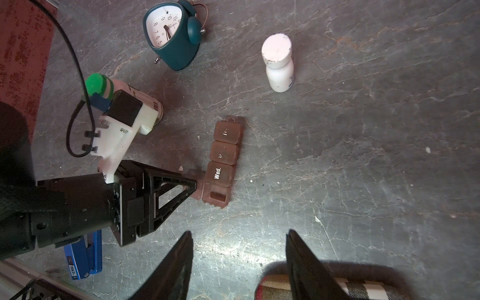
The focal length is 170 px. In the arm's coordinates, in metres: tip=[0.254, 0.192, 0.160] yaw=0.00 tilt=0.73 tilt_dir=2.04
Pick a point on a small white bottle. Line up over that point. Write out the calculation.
Small white bottle: pixel (277, 45)
Where the gripper would land: (276, 203)
Gap right in the picture: about 0.020 m
Gap up in the picture: about 0.164 m
Picture right, in the arm's axes = (cos(yaw), sin(yaw)) = (cos(0.00), sin(0.00)) = (1.000, 0.000)
Picture up, in the arm's axes = (-sin(yaw), cos(yaw)) = (0.000, 1.000)
Move = gap right * picture right + gap up * picture up = 0.020 * (1.000, 0.000) + 0.164 * (0.000, 1.000) = (0.020, 0.164) m
Target = tip + move = (0.254, 0.192) + (0.020, 0.164) = (0.274, 0.356) m
Distance to move = sqrt(0.020^2 + 0.164^2) = 0.165 m
Already lined up (within 0.02 m)? 0.165 >= 0.02, so no
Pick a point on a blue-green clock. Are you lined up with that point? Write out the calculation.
Blue-green clock: pixel (172, 26)
Where the gripper would land: (276, 203)
Gap right in the picture: about -0.146 m
Gap up in the picture: about 0.259 m
Picture right, in the arm's axes = (cos(yaw), sin(yaw)) = (cos(0.00), sin(0.00)) = (1.000, 0.000)
Picture up, in the arm's axes = (-sin(yaw), cos(yaw)) = (0.000, 1.000)
Move = gap right * picture right + gap up * picture up = -0.146 * (1.000, 0.000) + 0.259 * (0.000, 1.000) = (-0.146, 0.259) m
Target = tip + move = (0.254, 0.192) + (-0.146, 0.259) = (0.108, 0.451) m
Distance to move = sqrt((-0.146)^2 + 0.259^2) = 0.297 m
Lined up (within 0.02 m)? 0.297 >= 0.02, so no
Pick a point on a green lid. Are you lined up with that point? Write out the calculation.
Green lid: pixel (95, 82)
Where the gripper would land: (276, 203)
Gap right in the picture: about -0.212 m
Gap up in the picture: about 0.150 m
Picture right, in the arm's axes = (cos(yaw), sin(yaw)) = (cos(0.00), sin(0.00)) = (1.000, 0.000)
Picture up, in the arm's axes = (-sin(yaw), cos(yaw)) = (0.000, 1.000)
Move = gap right * picture right + gap up * picture up = -0.212 * (1.000, 0.000) + 0.150 * (0.000, 1.000) = (-0.212, 0.150) m
Target = tip + move = (0.254, 0.192) + (-0.212, 0.150) = (0.042, 0.342) m
Distance to move = sqrt((-0.212)^2 + 0.150^2) = 0.260 m
Lined up (within 0.02 m)? 0.260 >= 0.02, so no
